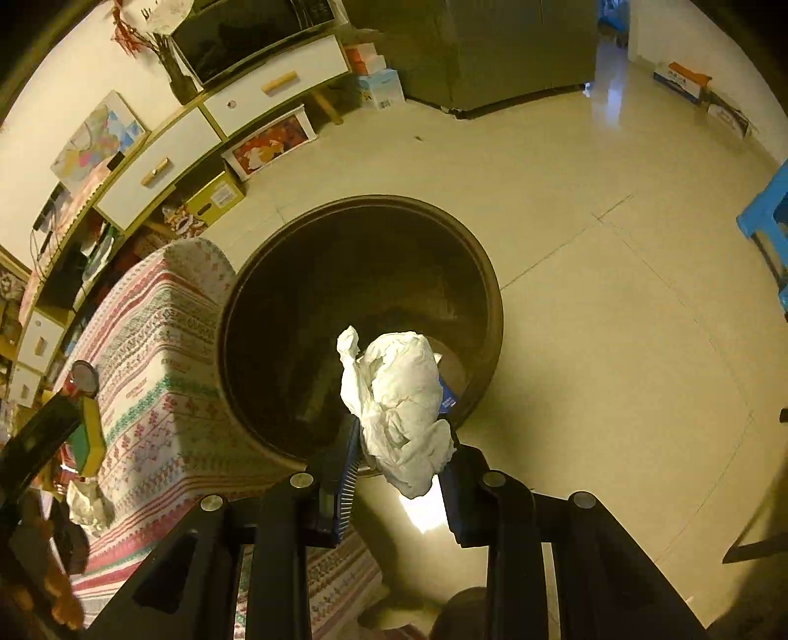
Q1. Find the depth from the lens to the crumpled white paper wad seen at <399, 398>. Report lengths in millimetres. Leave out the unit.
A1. 110

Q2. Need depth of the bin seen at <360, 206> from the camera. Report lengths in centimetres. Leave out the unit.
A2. 27.6

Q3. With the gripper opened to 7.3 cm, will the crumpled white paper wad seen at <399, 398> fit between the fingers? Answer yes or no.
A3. yes

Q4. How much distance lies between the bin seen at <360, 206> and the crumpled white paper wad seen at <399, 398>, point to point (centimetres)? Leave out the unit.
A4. 23.1

